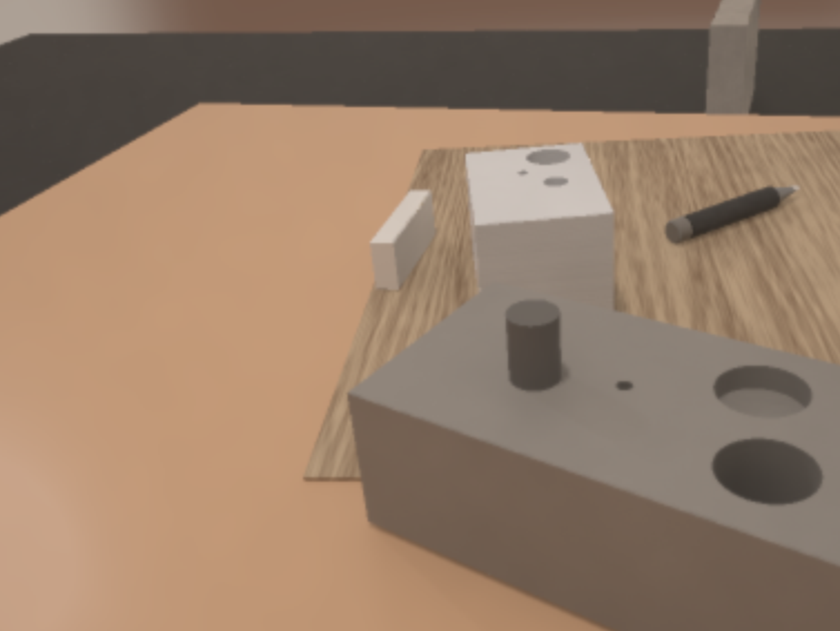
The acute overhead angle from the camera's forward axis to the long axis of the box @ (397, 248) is 20°.
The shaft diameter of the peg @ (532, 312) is 1.6 cm.
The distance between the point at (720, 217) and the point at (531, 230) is 13.9 cm.
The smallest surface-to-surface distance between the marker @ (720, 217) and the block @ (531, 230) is 4.0 cm.
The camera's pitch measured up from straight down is 61°.
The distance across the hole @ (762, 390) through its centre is 2.8 cm.
